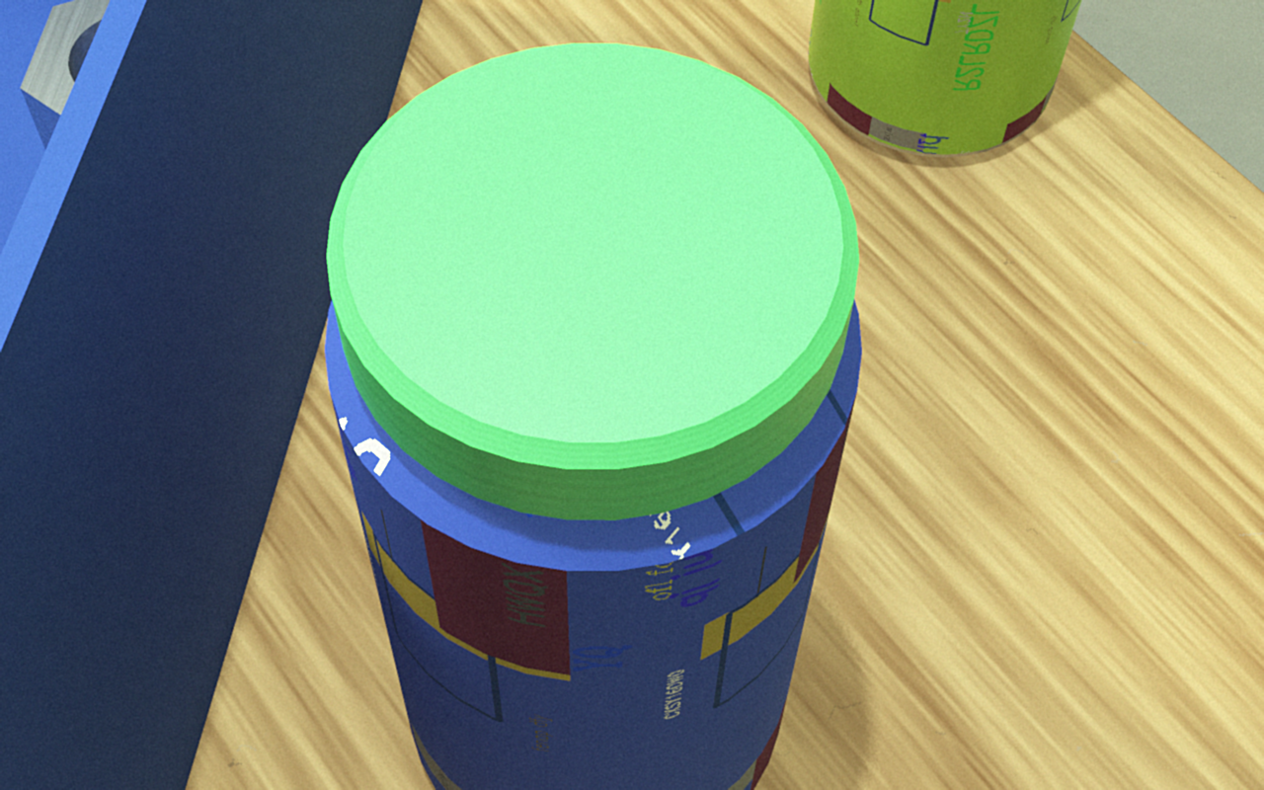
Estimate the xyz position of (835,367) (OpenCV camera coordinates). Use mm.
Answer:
(23, -3, 199)

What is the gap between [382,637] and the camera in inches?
12.40

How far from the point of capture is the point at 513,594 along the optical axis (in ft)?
0.668

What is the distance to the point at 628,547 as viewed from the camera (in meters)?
0.195

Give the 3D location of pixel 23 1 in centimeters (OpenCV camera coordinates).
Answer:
(-13.4, -8.6, 39.1)

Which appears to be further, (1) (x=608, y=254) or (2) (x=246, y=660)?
(2) (x=246, y=660)

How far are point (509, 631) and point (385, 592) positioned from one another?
3.0 centimetres

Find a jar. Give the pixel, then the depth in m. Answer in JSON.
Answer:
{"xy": [593, 412], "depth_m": 0.183}

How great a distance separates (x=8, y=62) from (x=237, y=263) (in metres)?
0.127

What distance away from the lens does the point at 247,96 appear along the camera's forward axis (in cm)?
28.0

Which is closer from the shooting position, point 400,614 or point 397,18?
point 400,614

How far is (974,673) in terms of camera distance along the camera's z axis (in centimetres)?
31.3

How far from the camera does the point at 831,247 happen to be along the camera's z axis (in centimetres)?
19.5

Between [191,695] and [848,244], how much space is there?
15.4cm

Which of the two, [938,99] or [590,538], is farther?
[938,99]

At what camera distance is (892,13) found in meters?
0.341

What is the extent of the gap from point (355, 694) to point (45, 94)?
136mm

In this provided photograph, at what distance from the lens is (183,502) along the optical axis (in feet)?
0.908
